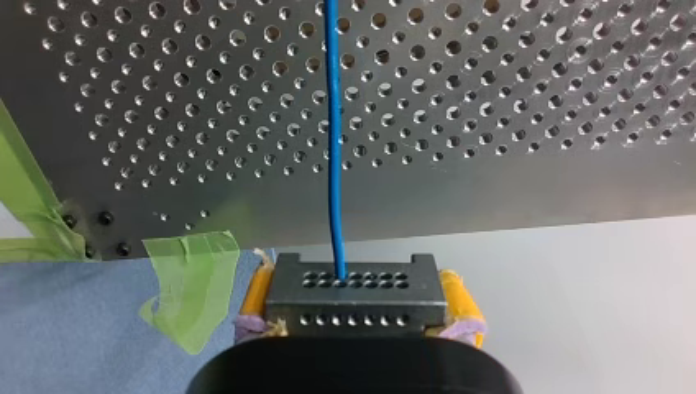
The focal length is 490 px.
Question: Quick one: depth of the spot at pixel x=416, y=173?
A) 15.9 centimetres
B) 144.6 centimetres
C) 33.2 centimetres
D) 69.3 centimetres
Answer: C

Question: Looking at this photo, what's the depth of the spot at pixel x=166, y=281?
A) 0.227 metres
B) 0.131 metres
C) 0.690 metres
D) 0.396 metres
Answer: D

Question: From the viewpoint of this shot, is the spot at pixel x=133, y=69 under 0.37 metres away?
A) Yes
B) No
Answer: A

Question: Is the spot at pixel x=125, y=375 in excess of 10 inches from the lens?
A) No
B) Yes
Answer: B

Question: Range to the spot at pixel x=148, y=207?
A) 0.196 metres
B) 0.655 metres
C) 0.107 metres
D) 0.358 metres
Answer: D

